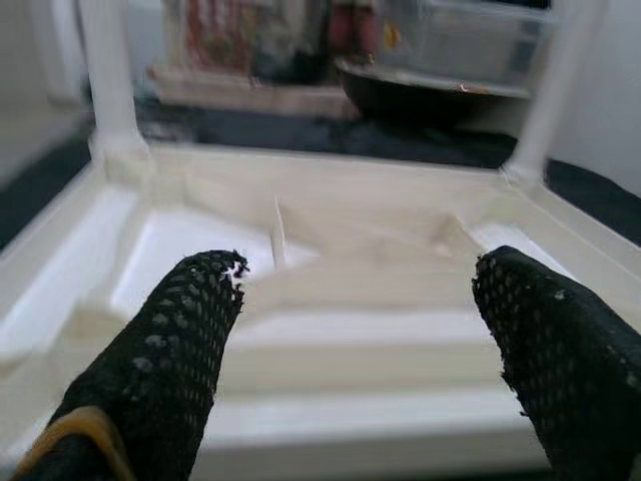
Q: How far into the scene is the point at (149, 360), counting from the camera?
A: 61 mm
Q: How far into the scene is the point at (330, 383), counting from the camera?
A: 195 mm
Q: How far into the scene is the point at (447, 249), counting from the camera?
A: 371 mm
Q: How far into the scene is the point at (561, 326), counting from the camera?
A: 70 mm
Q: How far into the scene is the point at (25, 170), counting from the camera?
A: 404 mm
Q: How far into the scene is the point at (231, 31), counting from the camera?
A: 1011 mm
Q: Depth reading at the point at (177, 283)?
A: 77 mm
